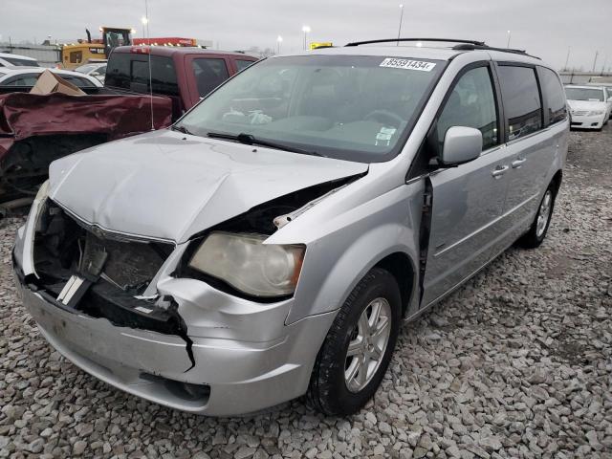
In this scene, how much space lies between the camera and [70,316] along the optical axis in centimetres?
199

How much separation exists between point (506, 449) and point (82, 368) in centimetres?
199

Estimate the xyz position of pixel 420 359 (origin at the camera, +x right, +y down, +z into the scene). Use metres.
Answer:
(0.70, 0.79, 2.97)

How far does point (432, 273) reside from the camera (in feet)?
9.16

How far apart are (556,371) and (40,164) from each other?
16.1 feet

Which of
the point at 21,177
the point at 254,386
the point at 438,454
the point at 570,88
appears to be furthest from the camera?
the point at 570,88

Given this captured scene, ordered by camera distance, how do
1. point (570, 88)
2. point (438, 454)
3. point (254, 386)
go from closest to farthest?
point (254, 386), point (438, 454), point (570, 88)

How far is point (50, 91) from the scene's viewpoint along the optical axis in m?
5.77

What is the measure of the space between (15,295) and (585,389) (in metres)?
3.76

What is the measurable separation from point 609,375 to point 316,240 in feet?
7.24

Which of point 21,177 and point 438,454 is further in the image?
point 21,177

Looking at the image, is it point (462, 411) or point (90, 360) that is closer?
point (90, 360)

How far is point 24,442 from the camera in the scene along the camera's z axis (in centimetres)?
220

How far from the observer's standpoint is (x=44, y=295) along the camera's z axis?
2105 mm

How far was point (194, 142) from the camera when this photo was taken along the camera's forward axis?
2.76 metres

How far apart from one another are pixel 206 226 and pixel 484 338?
2209 mm

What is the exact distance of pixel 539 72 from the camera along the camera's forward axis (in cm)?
418

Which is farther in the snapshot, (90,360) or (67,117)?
(67,117)

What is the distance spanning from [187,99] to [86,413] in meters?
4.30

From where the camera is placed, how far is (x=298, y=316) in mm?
1878

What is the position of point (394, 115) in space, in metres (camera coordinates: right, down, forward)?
(0.48, -0.62, 2.64)

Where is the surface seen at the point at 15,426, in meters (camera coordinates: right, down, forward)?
(-1.36, 0.92, 2.28)

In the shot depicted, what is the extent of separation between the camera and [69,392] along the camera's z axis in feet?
8.25
